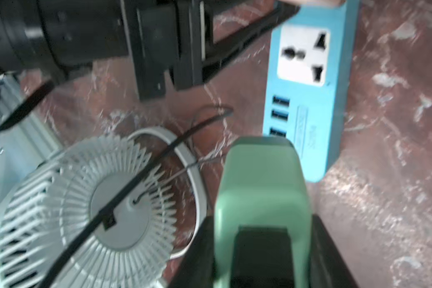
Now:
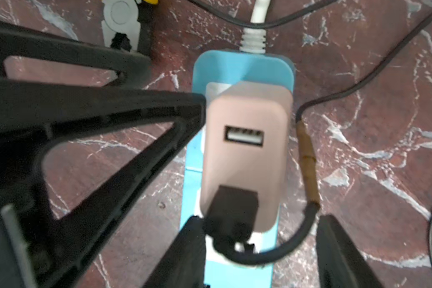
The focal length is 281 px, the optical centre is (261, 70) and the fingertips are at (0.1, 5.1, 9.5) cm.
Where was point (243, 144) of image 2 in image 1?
out of view
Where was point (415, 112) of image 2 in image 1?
out of view
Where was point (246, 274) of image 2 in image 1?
[316, 90]
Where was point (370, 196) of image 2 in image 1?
out of view
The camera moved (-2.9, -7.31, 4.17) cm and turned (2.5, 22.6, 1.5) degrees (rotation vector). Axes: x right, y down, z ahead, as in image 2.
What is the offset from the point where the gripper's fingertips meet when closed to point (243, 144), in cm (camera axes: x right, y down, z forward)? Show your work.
Match in image 1: out of view, so can't triangulate
Estimated depth ≈ 10.0 cm
Right of the camera = (x - centre x) * depth / focal length = (243 - 261) * 10.0 / 281 = -0.6 cm
Down from the camera = (y - centre y) * depth / focal length = (144 - 70) * 10.0 / 281 = 2.6 cm
From the fingertips = (right, down, depth) - fingertips = (-0.6, 2.6, 10.0) - (0.1, 5.1, 9.5) = (-0.7, -2.5, 0.5) cm
Between the fingers? no
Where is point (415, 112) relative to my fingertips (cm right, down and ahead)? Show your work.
Match in image 1: out of view, so can't triangulate
Estimated depth ≈ 15.2 cm
Right of the camera = (x - centre x) * depth / focal length = (415 - 261) * 15.2 / 281 = 8.3 cm
Down from the camera = (y - centre y) * depth / focal length = (112 - 70) * 15.2 / 281 = 2.3 cm
From the fingertips = (right, down, depth) - fingertips = (8.3, 2.3, 15.2) - (0.1, 5.1, 9.5) = (8.2, -2.8, 5.7) cm
Between the fingers? no
